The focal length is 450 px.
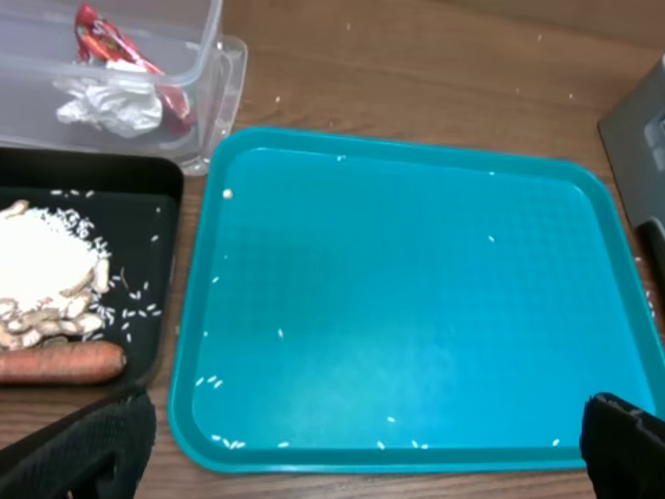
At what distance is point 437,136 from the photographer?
489 millimetres

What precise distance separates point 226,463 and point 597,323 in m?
0.340

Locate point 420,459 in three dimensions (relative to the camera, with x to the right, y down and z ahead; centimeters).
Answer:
(6.5, 15.3, 32.2)

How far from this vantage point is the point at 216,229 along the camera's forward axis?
39.9 centimetres

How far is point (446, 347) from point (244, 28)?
42.2 cm

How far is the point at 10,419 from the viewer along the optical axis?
316 millimetres

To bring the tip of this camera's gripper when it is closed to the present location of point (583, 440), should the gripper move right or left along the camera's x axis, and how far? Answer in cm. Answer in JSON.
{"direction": "right", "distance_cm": 4.7}

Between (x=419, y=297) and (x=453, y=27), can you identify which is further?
(x=453, y=27)

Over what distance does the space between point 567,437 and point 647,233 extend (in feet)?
0.789

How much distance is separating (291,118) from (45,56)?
0.251 meters

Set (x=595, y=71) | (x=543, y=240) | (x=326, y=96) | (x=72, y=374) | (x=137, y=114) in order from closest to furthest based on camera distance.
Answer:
(x=72, y=374) < (x=137, y=114) < (x=543, y=240) < (x=326, y=96) < (x=595, y=71)

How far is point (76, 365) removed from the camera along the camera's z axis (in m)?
0.308

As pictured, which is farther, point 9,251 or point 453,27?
point 453,27

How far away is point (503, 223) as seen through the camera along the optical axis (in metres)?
0.440

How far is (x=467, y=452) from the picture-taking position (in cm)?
33.2

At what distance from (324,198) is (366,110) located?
130 mm

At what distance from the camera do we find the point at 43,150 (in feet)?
1.222

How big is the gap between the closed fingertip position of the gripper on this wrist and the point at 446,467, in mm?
264

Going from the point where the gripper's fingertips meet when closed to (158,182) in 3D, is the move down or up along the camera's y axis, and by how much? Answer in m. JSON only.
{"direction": "up", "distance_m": 0.091}

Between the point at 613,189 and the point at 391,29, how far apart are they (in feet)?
1.090

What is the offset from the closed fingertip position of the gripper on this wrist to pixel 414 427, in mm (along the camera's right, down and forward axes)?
(57, 103, 245)

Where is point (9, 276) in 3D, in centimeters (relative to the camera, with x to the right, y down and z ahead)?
(-23.9, 2.0, 35.2)

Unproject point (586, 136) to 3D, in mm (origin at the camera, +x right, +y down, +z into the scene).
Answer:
(310, -138, 522)

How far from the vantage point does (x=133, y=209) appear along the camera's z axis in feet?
1.307

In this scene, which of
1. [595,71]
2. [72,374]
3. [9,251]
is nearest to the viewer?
[72,374]

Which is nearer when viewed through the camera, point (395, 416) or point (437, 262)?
point (395, 416)

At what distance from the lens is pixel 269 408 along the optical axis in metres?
0.336
